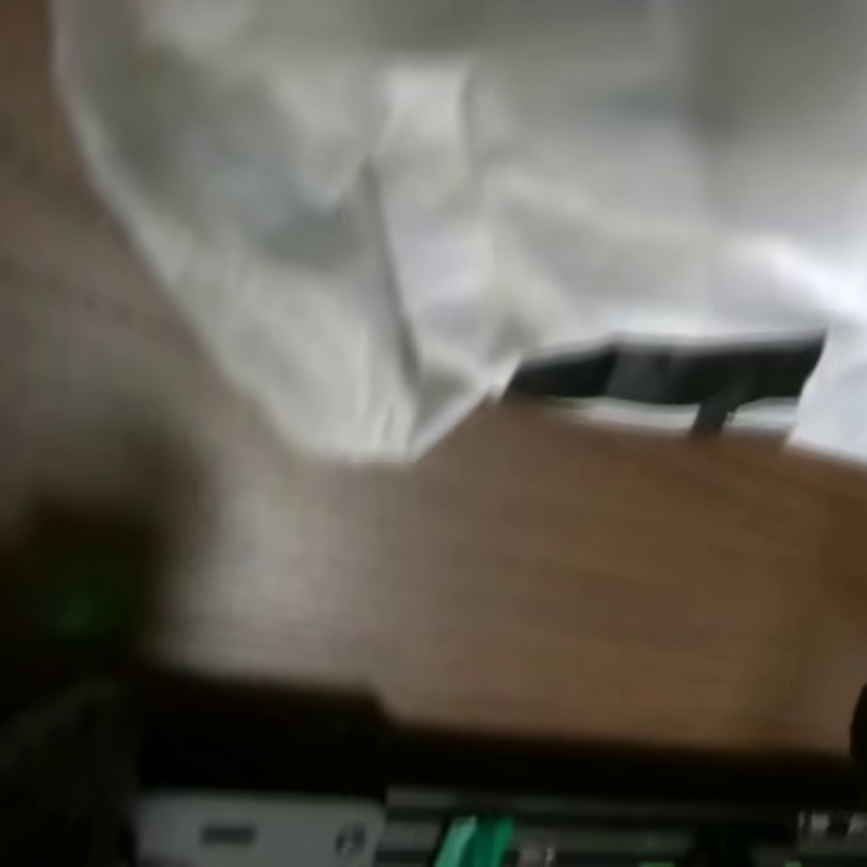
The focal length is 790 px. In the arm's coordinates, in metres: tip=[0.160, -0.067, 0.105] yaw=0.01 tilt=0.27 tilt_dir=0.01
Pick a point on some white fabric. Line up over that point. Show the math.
White fabric: pixel (437, 189)
Spot straight below the gripper: (372, 367)
Gap right in the image ≈ 0.017 m
Gap up in the image ≈ 0.043 m
Image right, in the arm's axes = (cos(yaw), sin(yaw)) = (cos(0.01), sin(0.01)) = (1.000, 0.010)
Image up, in the arm's axes = (-sin(yaw), cos(yaw)) = (-0.010, 1.000)
Move = gap right * image right + gap up * image up = 0.017 * (1.000, 0.010) + 0.043 * (-0.010, 1.000) = (0.017, 0.043) m
New position = tip + move = (0.160, -0.067) + (0.017, 0.043) = (0.177, -0.024) m
Length of the move = sqrt(0.017^2 + 0.043^2) = 0.046 m
Lined up to begin with (within 0.02 m)? 0.046 >= 0.02, so no
